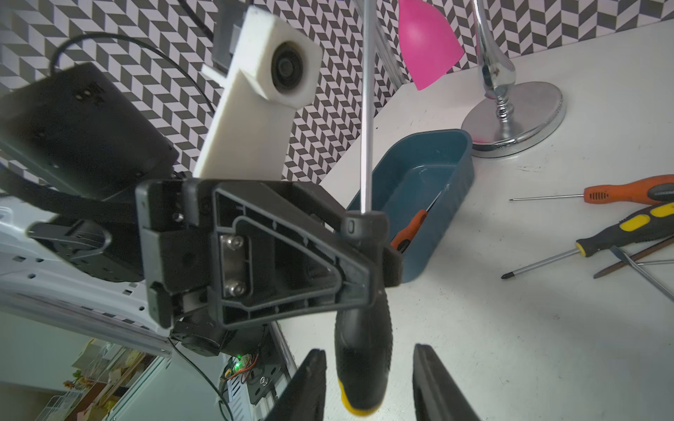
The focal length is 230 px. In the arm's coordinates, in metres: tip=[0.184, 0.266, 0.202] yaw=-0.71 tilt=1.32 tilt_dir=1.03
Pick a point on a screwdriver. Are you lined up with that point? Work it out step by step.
Screwdriver: at (600, 196)
Where the gripper would land, going straight down: (354, 353)
Offset right in the picture ~ 0.186 m
Offset up in the picture ~ 0.157 m
Picture right, in the arm's axes = (cos(yaw), sin(yaw)) = (cos(-0.71), sin(-0.71)) = (0.758, -0.652)
Picture up, in the arm's axes = (-sin(yaw), cos(yaw)) = (0.652, 0.758)
Move = offset right * picture right + offset up * picture up = 0.186 * (0.758, -0.652) + 0.157 * (0.652, 0.758) = (0.243, -0.002) m
New position = tip + move = (0.184, 0.266) + (0.243, -0.002) = (0.427, 0.264) m
Length of the move = sqrt(0.243**2 + (-0.002)**2) = 0.243 m
Lined up (within 0.02 m)? 0.243 >= 0.02, so no
